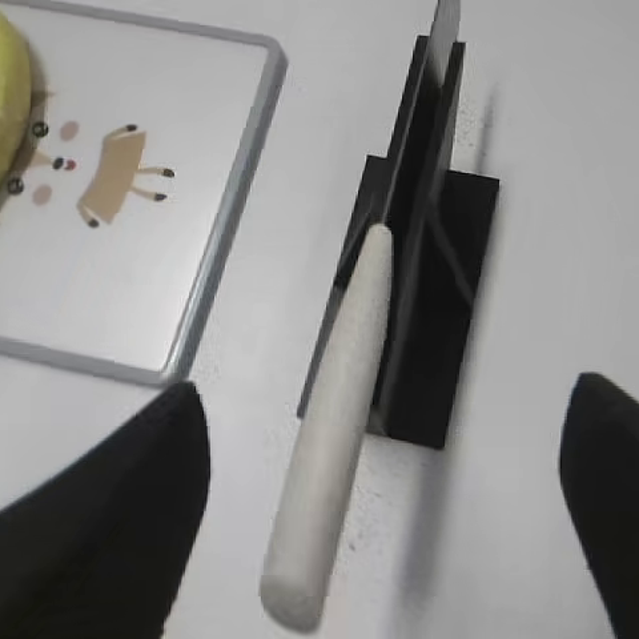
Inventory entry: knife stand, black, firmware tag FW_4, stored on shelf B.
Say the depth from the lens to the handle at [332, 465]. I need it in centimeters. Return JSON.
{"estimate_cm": 19.5}
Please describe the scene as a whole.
A knife with a pale, rounded handle is held in a black slotted stand on a white surface. To the left lies a white board with a grey rim and a cartoon animal printed on it, with part of a yellow object resting on top. Two dark gripper fingers are visible at the lower left and right edges.
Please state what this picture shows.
The picture shows a knife with a pale handle resting in a black holder on a white surface, beside a white board decorated with a cartoon animal.
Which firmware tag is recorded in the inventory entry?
FW_4
